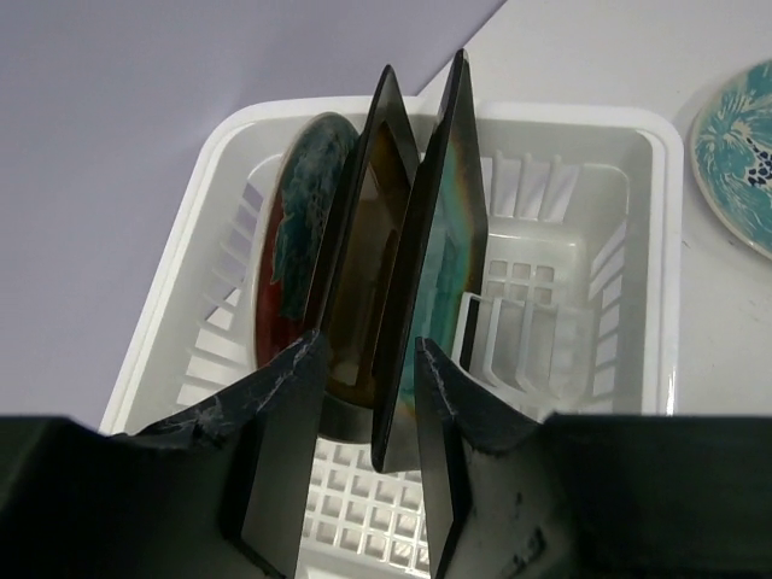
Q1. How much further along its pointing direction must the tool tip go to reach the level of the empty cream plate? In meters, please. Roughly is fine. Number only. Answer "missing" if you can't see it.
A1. missing

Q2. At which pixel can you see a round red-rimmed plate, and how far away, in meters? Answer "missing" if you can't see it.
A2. (x=294, y=241), 0.24 m

